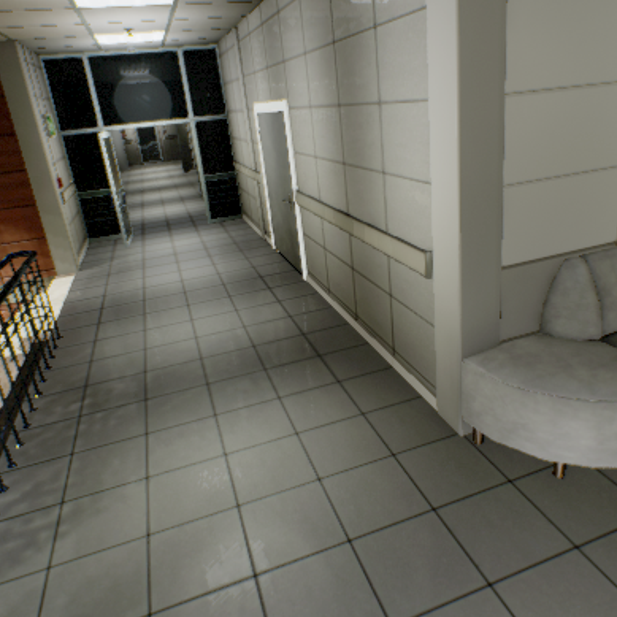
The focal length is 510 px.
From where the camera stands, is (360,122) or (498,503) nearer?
(498,503)

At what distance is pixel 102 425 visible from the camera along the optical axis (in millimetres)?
3994

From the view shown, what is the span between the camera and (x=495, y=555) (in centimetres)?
252

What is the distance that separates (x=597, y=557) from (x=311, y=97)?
14.0ft

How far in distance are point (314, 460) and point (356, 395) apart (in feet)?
2.53

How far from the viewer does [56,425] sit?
4072 mm

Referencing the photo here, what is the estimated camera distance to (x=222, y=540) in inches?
112

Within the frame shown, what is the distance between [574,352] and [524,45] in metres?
1.74

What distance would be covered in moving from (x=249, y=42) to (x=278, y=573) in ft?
21.4

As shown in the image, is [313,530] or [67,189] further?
[67,189]

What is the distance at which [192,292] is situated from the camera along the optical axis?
6.57 meters

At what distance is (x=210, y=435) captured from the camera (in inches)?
146

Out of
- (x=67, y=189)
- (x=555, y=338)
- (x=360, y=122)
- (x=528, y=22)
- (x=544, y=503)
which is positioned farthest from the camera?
(x=67, y=189)

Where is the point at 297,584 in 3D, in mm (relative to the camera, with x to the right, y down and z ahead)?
(-46, 1315, 2525)

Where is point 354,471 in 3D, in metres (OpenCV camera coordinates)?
(0.29, 1.00, 3.18)

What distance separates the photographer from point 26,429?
13.4ft

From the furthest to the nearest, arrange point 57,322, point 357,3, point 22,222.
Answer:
point 22,222, point 57,322, point 357,3

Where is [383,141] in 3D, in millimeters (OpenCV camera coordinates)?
(542, -1204, 3558)

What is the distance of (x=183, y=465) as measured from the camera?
345 centimetres

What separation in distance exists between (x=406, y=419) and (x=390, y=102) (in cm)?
219

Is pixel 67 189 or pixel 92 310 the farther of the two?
pixel 67 189

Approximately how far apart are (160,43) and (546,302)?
793cm

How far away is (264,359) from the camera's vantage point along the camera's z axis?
4677 millimetres
